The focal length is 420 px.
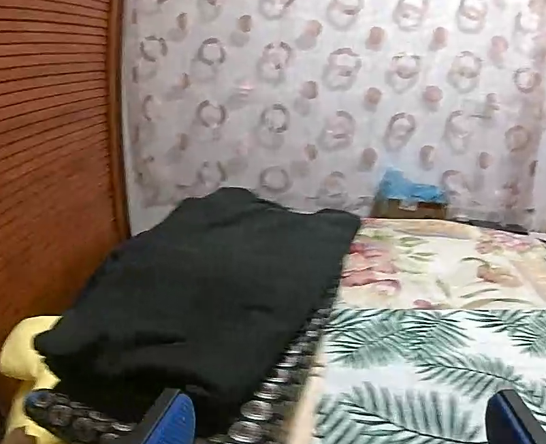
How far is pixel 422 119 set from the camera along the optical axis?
6.516 ft

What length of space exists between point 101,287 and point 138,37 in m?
2.071

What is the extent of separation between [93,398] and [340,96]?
1974 mm

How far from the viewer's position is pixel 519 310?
0.436 m

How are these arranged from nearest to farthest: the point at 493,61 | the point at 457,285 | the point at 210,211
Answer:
the point at 210,211
the point at 457,285
the point at 493,61

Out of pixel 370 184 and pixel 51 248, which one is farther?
pixel 370 184

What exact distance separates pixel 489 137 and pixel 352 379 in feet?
6.527

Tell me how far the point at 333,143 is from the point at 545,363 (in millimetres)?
1830

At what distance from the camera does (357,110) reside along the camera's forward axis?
2.020m

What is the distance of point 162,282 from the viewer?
300 millimetres

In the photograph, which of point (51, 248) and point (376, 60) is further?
point (376, 60)

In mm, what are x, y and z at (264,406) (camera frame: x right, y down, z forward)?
(-7, 106, 228)

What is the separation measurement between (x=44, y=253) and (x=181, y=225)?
643 mm

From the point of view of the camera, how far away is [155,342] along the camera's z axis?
235 mm

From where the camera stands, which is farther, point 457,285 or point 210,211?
point 457,285

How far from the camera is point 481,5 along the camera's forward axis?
1.733 m

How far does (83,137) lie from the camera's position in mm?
1022

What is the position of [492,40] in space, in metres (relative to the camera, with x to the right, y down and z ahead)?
(1.052, -0.968, 1.782)

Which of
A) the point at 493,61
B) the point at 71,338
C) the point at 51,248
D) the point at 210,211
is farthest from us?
the point at 493,61

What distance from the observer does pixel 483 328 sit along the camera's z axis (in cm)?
40.6

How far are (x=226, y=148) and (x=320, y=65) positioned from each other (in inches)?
24.99

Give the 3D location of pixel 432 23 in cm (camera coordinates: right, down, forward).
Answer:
(73.8, -101.6, 181.7)

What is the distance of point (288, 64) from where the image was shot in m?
1.986
